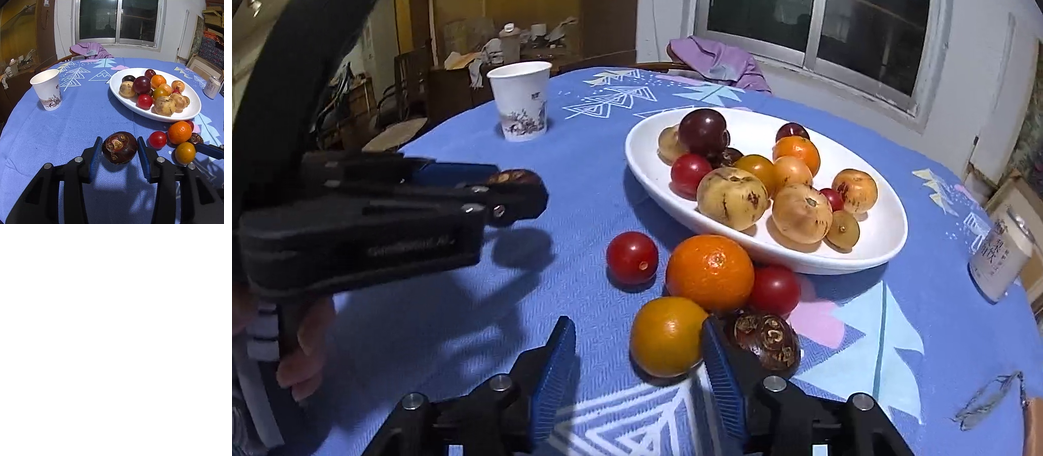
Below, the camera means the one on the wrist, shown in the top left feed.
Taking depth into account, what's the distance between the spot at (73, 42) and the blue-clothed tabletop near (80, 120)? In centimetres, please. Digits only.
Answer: 134.3
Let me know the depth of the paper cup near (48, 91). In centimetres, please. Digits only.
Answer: 19.5
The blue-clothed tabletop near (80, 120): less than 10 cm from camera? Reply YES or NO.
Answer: NO
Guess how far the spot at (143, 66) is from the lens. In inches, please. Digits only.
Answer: 17.4
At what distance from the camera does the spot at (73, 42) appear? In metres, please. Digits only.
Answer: 1.091
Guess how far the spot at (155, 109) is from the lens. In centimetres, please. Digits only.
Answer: 20.1
